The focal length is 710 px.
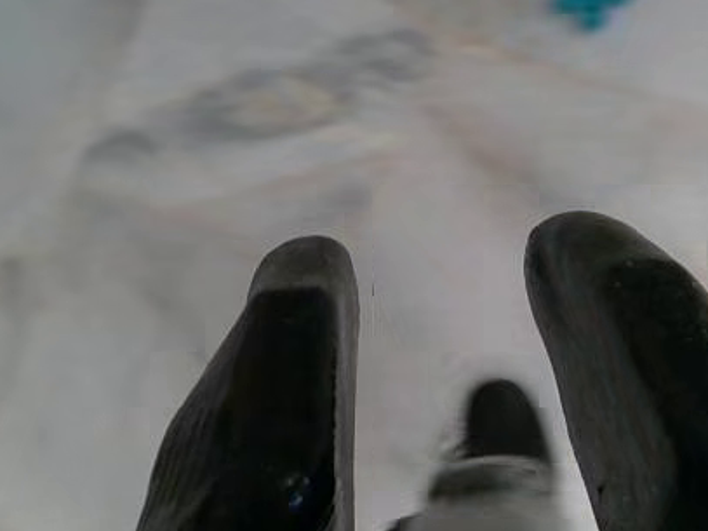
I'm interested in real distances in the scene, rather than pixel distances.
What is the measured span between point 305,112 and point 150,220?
203mm

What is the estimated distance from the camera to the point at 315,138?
2.218 ft

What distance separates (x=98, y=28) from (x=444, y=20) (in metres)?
0.396

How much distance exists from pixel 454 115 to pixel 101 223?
39.4cm

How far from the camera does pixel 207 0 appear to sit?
0.755m

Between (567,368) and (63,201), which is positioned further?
(63,201)

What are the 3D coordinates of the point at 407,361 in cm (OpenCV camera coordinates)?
(4.8, 8.6, 63.2)

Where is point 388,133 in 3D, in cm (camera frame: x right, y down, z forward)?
(3.2, -12.2, 65.1)

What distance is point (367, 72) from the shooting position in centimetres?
66.5

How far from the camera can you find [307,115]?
0.684m

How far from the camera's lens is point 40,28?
2.635ft

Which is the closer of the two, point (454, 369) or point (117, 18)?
point (454, 369)

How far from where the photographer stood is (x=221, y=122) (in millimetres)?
726

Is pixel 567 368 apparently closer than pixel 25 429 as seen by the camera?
Yes

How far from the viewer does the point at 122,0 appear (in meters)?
0.784

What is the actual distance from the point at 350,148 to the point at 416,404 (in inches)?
9.58

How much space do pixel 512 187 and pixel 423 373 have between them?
0.600 feet

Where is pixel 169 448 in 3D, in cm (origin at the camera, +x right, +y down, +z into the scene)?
(-1.8, 1.8, 6.9)

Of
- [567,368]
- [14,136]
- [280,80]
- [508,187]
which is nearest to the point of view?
[567,368]

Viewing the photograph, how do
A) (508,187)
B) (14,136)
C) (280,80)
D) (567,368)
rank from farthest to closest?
1. (14,136)
2. (280,80)
3. (508,187)
4. (567,368)

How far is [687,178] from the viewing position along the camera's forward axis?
0.587 meters

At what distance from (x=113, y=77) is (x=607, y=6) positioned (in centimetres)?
51.5

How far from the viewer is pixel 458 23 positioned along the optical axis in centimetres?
64.1
